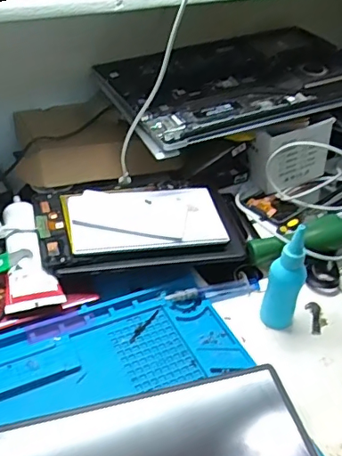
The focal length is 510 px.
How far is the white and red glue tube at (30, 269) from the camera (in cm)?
56.4
